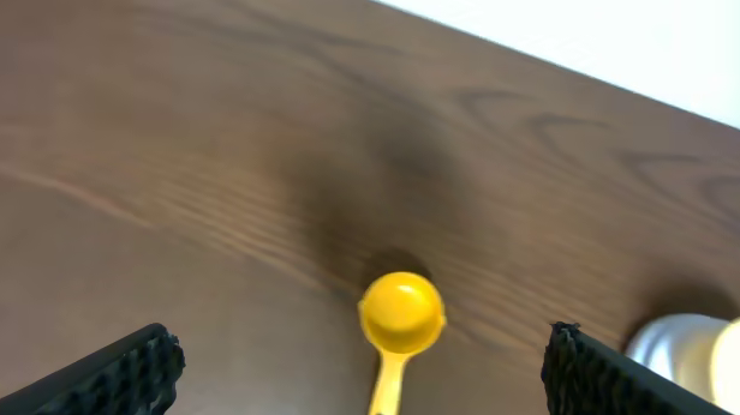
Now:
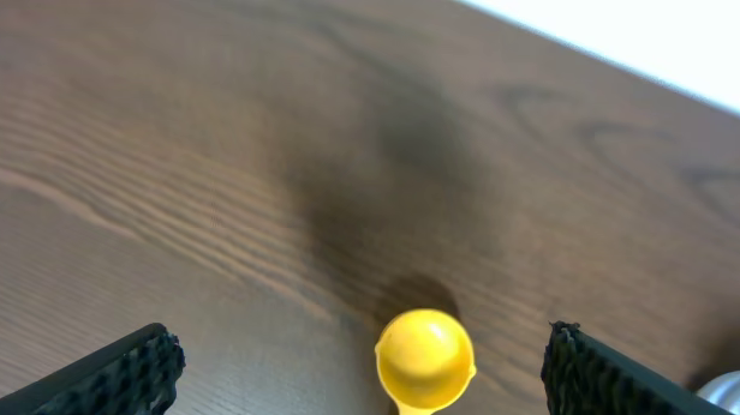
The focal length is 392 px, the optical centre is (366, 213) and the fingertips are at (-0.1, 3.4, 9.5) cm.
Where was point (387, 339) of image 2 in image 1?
[369, 301]
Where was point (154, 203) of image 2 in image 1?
[168, 198]
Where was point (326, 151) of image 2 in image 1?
[316, 152]
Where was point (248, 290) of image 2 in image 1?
[249, 267]
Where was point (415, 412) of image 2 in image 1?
[394, 356]
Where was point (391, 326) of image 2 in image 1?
[372, 290]
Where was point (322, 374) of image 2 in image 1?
[315, 332]
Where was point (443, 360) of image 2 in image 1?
[418, 316]
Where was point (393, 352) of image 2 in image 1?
[375, 311]
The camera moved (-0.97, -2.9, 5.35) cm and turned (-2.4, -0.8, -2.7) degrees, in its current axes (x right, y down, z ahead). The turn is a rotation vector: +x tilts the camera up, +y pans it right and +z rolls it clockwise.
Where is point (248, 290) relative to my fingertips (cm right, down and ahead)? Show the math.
In image 1: (249, 267)
Lens distortion: small
Corrected for the turn = (249, 267) rotated by (2.4, 0.8, 2.7) degrees = (253, 245)
Disparity in y = 245 − 290 = -45 px
Pixels from centre = 245 − 213 = 32 px
Depth = (focal length × move down − pixels from centre × move ahead) ÷ disparity = (392 × (-2.9) − 32 × 5.35) ÷ (-45) = (-1136.8 − 171.2) ÷ (-45) = -1308 ÷ (-45) = 29.1 cm
Right of the camera ≈ -8.9 cm
Down from the camera ≈ 5.8 cm
Offset = (right, down, depth) − fingertips = (-8.9, 5.8, 29.1) − (-0.1, 3.4, 9.5) = (-8.8, 2.4, 19.6) cm
Is that point where the fingertips would close? no
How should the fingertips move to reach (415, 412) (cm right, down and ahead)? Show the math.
In image 1: (394, 356)
Lens distortion: small
Corrected for the turn = (394, 356) rotated by (2.4, 0.8, 2.7) degrees = (393, 339)
Disparity in y = 339 − 412 = -73 px
Pixels from centre = 339 − 213 = 126 px
Depth = (focal length × move down − pixels from centre × move ahead) ÷ disparity = (392 × (-2.9) − 126 × 5.35) ÷ (-73) = (-1136.8 − 674.1) ÷ (-73) = -1810.9 ÷ (-73) = 24.8 cm
Right of the camera = (x − centre x) × depth ÷ focal length = (415 − 366) × 24.8 ÷ 392 = 3.1 cm
Down from the camera = (y − centre y) × depth ÷ focal length = (412 − 213) × 24.8 ÷ 392 = 12.6 cm
Offset = (right, down, depth) − fingertips = (3.1, 12.6, 24.8) − (-0.1, 3.4, 9.5) = (3.2, 9.2, 15.3) cm
Is that point where the fingertips would close? no
